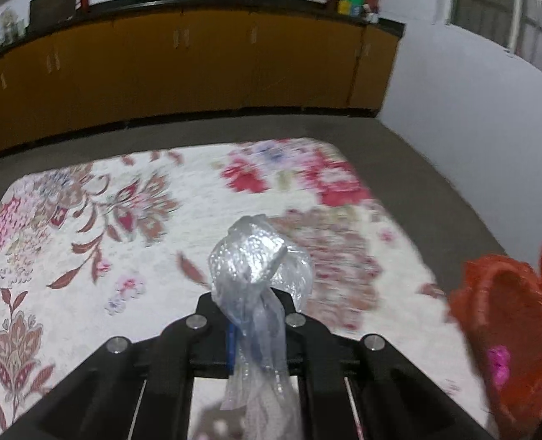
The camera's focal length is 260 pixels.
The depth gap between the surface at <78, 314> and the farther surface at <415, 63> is 120.3 centimeters.
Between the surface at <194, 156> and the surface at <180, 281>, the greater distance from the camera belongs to the surface at <194, 156>.
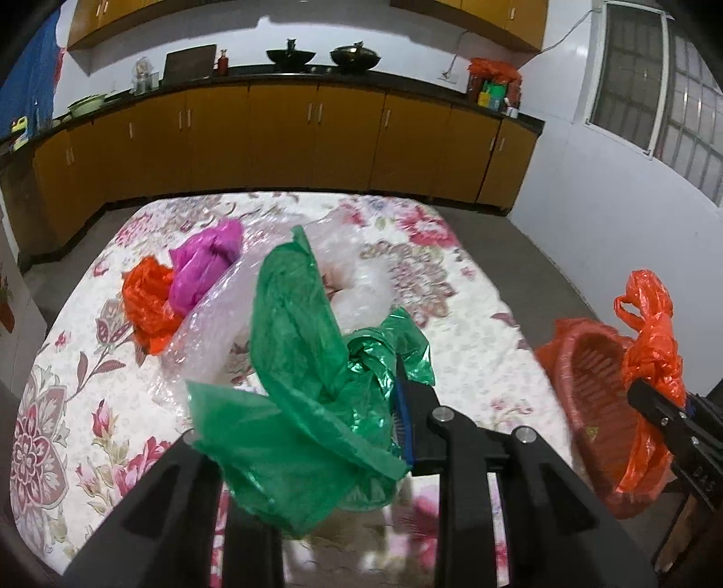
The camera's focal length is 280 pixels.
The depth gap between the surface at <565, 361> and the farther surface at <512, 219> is 166.1 centimeters.
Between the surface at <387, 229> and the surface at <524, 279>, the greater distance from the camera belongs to the surface at <524, 279>.
